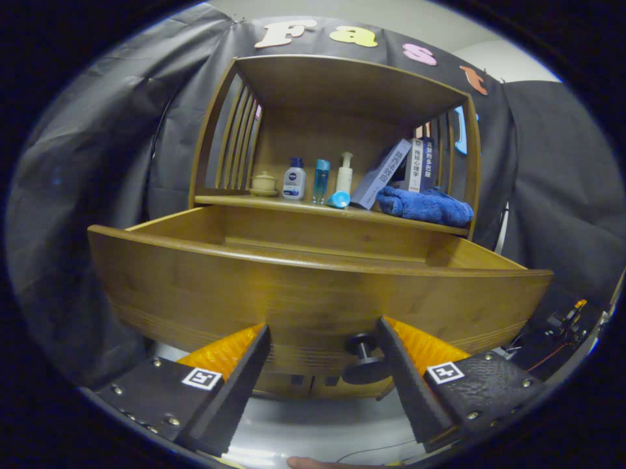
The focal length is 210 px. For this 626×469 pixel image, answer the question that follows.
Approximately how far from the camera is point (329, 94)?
481mm

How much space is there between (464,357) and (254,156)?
0.753 metres

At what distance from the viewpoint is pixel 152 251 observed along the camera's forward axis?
0.421 feet

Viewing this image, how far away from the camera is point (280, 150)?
65.7 cm

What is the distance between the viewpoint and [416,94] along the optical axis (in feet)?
1.243

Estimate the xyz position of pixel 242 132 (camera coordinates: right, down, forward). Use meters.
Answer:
(-0.201, -0.333, 0.519)

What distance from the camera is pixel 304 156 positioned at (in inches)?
25.93

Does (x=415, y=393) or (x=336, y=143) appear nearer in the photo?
(x=415, y=393)

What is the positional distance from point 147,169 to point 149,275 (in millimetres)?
689

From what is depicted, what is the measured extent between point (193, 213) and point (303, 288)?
0.815ft

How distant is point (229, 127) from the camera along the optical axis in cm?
41.7

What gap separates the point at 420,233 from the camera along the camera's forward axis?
443 millimetres

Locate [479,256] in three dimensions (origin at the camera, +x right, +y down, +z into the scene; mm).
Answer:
(267, 37, 266)

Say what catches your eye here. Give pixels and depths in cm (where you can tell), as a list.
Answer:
- knob (364, 355)
- books (402, 170): 53.8 cm
- drawer (317, 286): 13.3 cm

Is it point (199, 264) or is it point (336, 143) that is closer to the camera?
point (199, 264)

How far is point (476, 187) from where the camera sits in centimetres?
33.4

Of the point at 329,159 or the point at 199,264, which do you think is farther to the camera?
the point at 329,159

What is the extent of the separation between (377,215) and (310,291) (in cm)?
27.9
